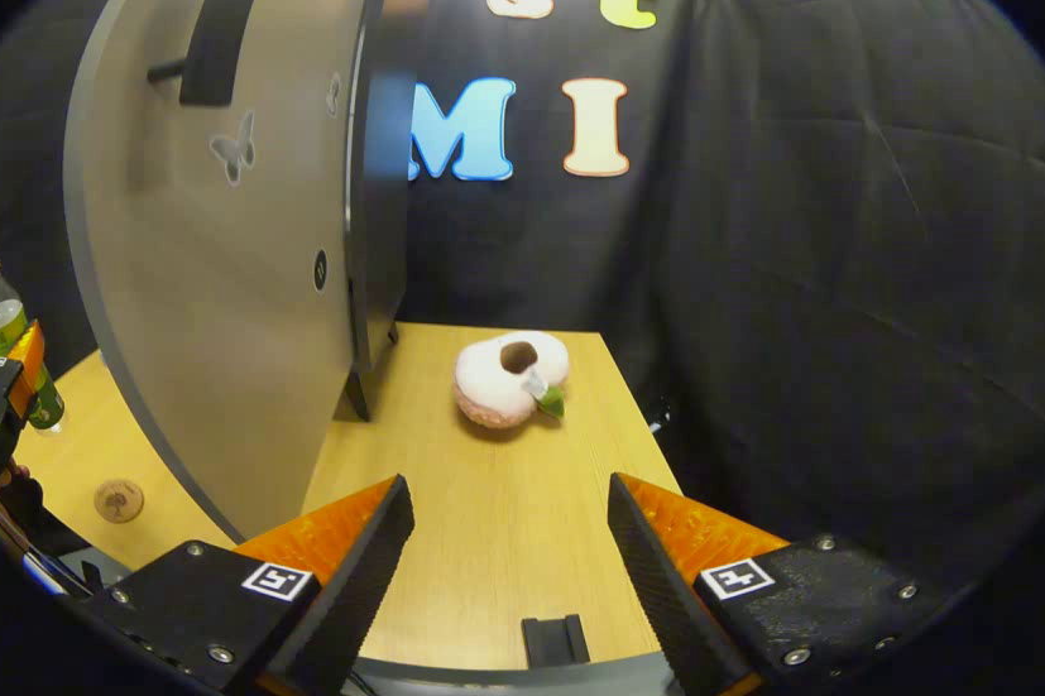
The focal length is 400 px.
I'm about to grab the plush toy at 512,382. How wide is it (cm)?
16.2 cm or so.

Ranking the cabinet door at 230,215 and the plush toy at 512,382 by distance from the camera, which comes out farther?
Looks like the plush toy.

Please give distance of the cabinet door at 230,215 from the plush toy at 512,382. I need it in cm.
Looks like 40.6 cm.

